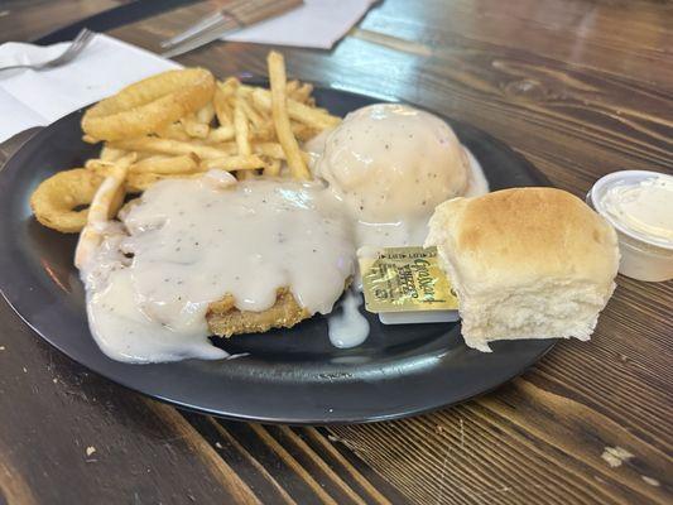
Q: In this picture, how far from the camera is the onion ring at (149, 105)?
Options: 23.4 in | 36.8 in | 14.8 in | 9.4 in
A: 14.8 in
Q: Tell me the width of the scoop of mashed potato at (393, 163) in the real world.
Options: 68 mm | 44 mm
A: 68 mm
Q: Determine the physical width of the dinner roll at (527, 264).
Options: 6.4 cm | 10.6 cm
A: 6.4 cm
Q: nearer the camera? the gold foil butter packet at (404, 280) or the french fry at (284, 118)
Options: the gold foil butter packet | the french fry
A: the gold foil butter packet
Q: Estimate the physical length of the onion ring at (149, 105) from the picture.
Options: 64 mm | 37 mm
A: 64 mm
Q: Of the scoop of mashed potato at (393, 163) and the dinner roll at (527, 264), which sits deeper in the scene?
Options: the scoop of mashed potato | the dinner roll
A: the scoop of mashed potato
